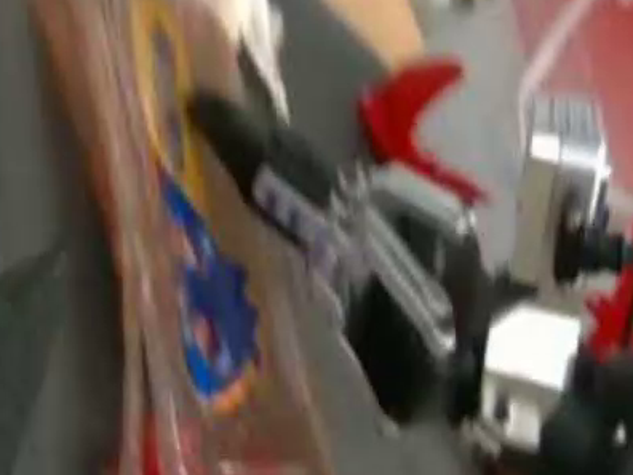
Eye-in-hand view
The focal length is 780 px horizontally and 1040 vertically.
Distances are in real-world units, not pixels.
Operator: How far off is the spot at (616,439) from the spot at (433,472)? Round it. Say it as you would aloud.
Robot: eight inches
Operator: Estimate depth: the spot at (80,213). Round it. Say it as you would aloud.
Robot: eleven inches
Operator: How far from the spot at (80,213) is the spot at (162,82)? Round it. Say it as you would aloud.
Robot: two inches
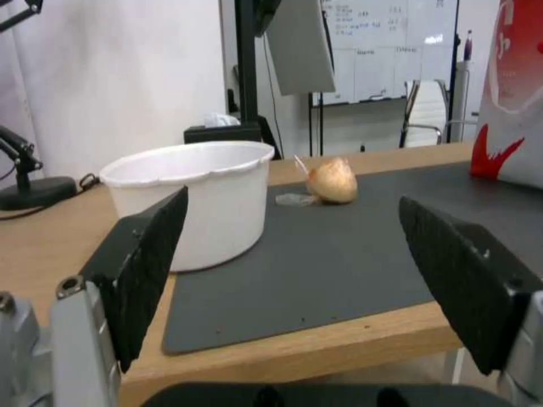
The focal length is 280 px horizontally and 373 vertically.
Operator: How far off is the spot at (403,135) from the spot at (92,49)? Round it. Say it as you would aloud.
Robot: ninety-five inches
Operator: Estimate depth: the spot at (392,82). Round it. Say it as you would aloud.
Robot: one hundred fourteen inches
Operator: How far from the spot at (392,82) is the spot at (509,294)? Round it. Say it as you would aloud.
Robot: one hundred twenty-eight inches
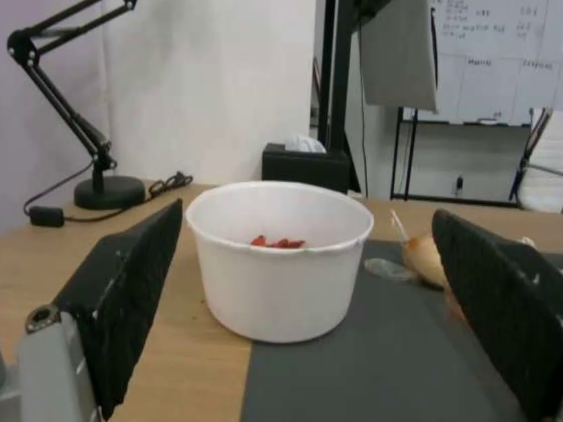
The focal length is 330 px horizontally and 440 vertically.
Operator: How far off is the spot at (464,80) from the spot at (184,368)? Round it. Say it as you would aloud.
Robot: one hundred seventeen inches
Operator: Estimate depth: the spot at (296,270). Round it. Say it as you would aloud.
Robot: thirteen inches
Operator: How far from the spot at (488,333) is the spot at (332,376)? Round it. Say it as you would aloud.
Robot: ten inches
